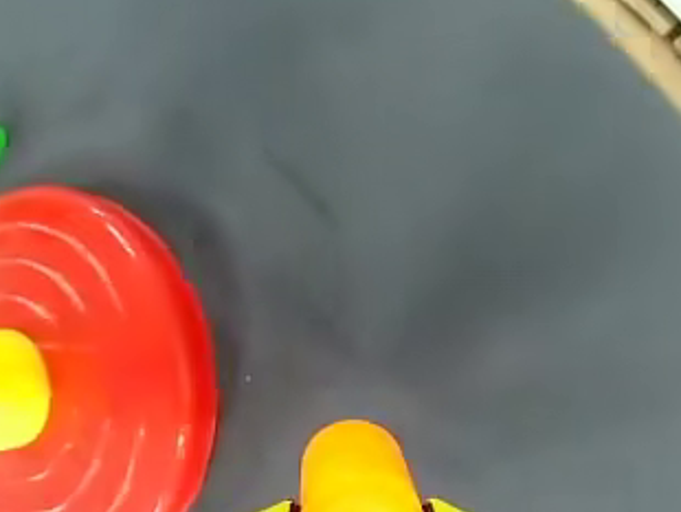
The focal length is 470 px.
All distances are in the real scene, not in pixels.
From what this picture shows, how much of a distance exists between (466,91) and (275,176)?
9.2cm

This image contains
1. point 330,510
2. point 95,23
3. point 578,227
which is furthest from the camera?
point 95,23

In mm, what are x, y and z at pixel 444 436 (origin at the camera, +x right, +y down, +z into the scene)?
(40, 69, 168)

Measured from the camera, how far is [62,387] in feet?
0.500

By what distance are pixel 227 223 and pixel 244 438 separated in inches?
3.40

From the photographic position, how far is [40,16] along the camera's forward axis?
218mm

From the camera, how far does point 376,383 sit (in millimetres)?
172

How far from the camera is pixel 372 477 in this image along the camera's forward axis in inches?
3.73

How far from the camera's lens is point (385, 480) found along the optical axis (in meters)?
0.095

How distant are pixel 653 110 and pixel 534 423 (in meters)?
0.171

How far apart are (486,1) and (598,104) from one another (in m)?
0.077

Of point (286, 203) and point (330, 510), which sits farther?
point (286, 203)

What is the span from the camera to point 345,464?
10.3cm

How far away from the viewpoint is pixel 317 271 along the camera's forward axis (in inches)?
7.13

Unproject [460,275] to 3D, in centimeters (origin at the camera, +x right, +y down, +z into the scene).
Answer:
(4.7, 0.7, 17.9)

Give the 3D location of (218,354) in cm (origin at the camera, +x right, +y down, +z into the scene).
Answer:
(-4.8, 3.8, 17.6)

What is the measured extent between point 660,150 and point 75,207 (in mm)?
267

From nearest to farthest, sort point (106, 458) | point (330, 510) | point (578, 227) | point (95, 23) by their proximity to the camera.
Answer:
1. point (330, 510)
2. point (106, 458)
3. point (578, 227)
4. point (95, 23)

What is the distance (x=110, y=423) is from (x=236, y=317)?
6.4cm

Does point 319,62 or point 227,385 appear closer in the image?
point 227,385

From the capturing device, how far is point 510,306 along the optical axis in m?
0.177

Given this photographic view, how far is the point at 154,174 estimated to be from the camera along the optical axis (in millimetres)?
191
